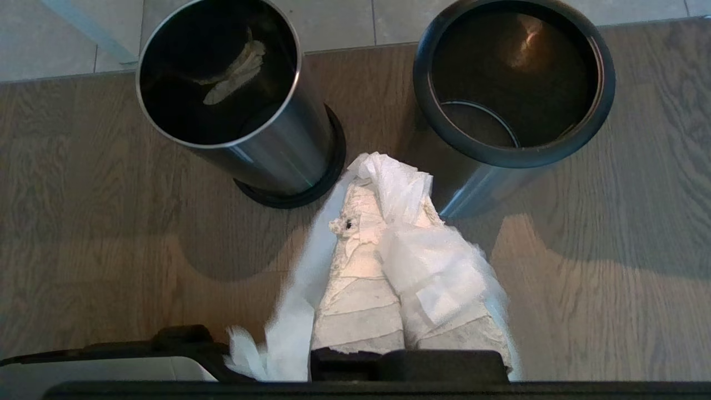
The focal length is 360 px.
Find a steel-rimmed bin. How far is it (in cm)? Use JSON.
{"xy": [222, 146], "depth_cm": 39.0}
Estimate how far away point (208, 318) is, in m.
0.649
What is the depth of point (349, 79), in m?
0.719
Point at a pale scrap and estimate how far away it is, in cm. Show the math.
Location: (233, 73)
Edges: (204, 104), (261, 42)
Span in pixels = √((261 - 204)² + (104 - 42)²) = 84 px
Physical span ≈ 12.6 cm
Distance from the camera = focal length · physical span / span in pixels = 360 · 12.6 / 84 = 54.0 cm
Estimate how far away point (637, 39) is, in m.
0.689
